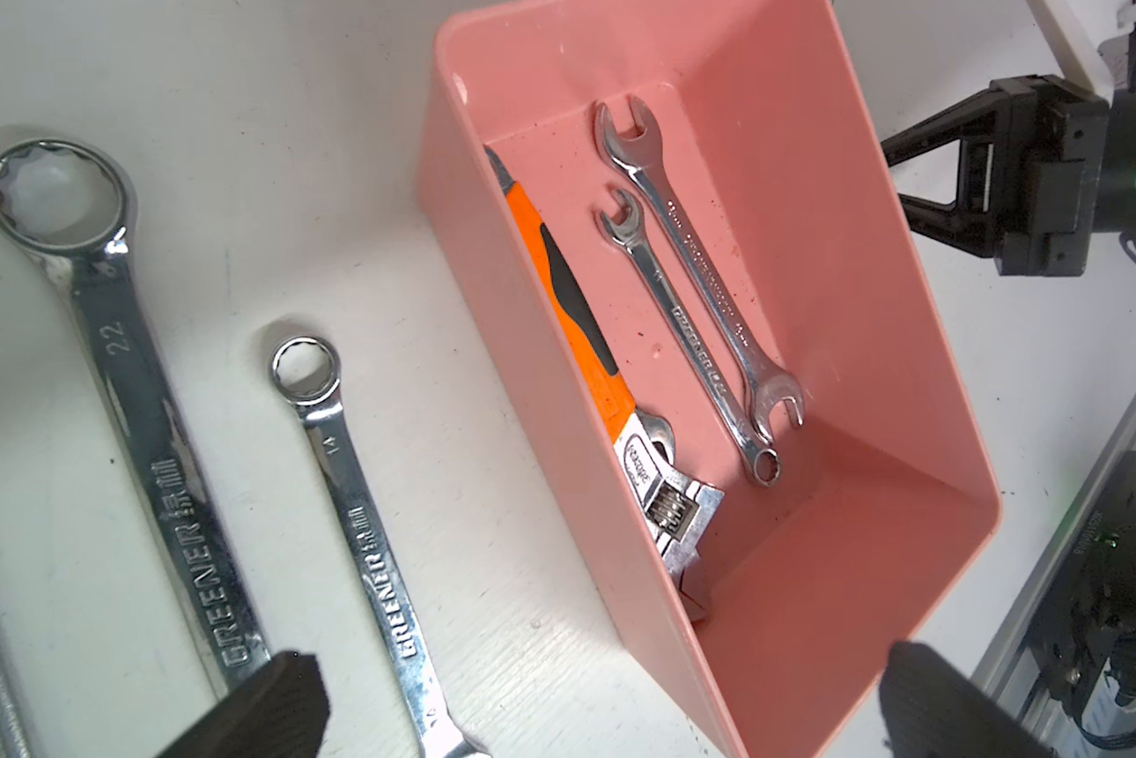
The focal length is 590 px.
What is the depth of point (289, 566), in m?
0.20
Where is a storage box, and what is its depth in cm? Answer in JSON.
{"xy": [837, 553], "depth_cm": 26.3}
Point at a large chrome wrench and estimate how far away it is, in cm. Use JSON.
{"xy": [85, 267], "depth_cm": 17.4}
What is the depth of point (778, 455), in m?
0.30
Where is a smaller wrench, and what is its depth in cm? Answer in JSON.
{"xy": [626, 230], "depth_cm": 26.5}
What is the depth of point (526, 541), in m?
0.23
